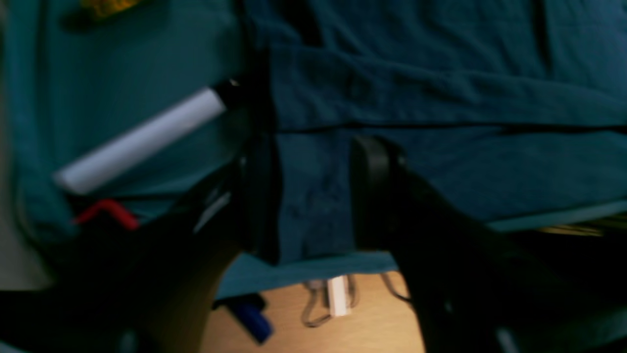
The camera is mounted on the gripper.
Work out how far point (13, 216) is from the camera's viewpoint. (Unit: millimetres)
Depth: 148 mm.
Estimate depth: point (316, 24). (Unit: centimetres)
That's 19.3 cm.
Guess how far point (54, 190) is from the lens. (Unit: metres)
That's 0.149 m.
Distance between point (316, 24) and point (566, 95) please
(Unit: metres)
Close to 0.255 m.
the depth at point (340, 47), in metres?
Somewhere near 0.199 m.
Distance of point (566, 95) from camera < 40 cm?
Yes.
